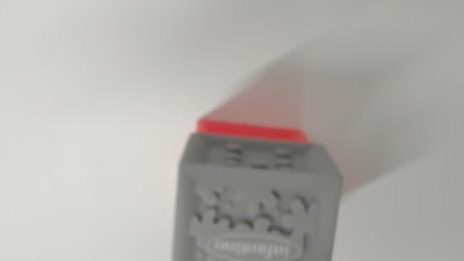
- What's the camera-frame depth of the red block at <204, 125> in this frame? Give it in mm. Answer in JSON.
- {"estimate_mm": 283}
